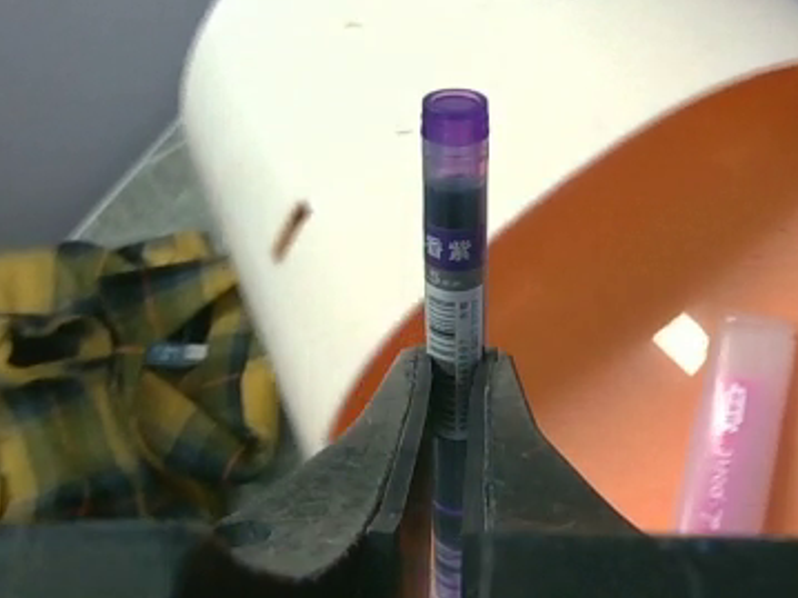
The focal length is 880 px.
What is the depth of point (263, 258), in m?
0.274
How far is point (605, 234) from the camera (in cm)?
27.1
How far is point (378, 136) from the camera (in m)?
0.243
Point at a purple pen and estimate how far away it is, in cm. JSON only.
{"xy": [454, 112], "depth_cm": 12.1}
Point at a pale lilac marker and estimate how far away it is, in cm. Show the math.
Pixel: (725, 490)
Opposite edges: (697, 420), (778, 436)
Size in pixels = sqrt((778 - 697)^2 + (436 - 420)^2) = 83 px
True size ≈ 2.1 cm
Distance = focal length * true size / size in pixels = 880 * 2.1 / 83 = 22.3 cm
